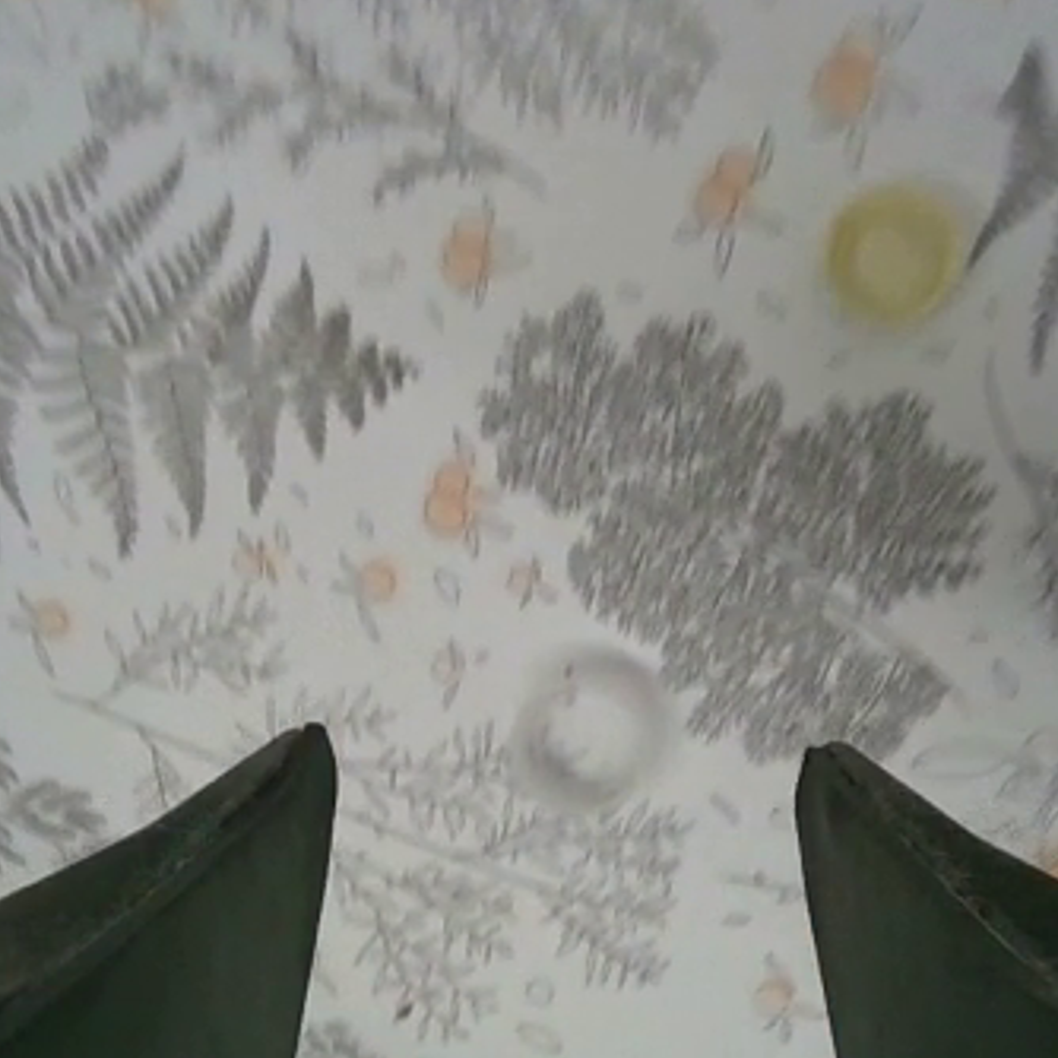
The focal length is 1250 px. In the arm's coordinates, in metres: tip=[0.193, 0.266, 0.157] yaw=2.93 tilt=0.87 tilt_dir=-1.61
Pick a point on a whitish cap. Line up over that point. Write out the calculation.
Whitish cap: at (600, 717)
Where the gripper would land: (696, 672)
Error right in the picture ≈ -0.023 m
Error up in the picture ≈ -0.011 m
Picture right, in the arm's axes = (cos(yaw), sin(yaw)) = (cos(2.93), sin(2.93)) = (-0.978, 0.210)
Picture up, in the arm's axes = (-sin(yaw), cos(yaw)) = (-0.210, -0.978)
Move = error right × picture right + error up × picture up = -0.023 × (-0.978, 0.210) + (-0.011) × (-0.210, -0.978) = (0.025, 0.006) m
New position = tip + move = (0.193, 0.266) + (0.025, 0.006) = (0.218, 0.272) m
Distance to move = √(0.025² + 0.006²) = 0.026 m
Lined up already (within 0.02 m)? 0.026 ≥ 0.02, so no
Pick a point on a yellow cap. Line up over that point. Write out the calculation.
Yellow cap: at (894, 254)
Where the gripper would land: (696, 672)
Error right in the picture ≈ 0.044 m
Error up in the picture ≈ 0.095 m
Picture right, in the arm's axes = (cos(yaw), sin(yaw)) = (cos(2.93), sin(2.93)) = (-0.978, 0.210)
Picture up, in the arm's axes = (-sin(yaw), cos(yaw)) = (-0.210, -0.978)
Move = error right × picture right + error up × picture up = 0.044 × (-0.978, 0.210) + 0.095 × (-0.210, -0.978) = (-0.063, -0.084) m
New position = tip + move = (0.193, 0.266) + (-0.063, -0.084) = (0.130, 0.182) m
Distance to move = √((-0.063)² + (-0.084)²) = 0.105 m
Lined up already (within 0.02 m)? 0.105 ≥ 0.02, so no
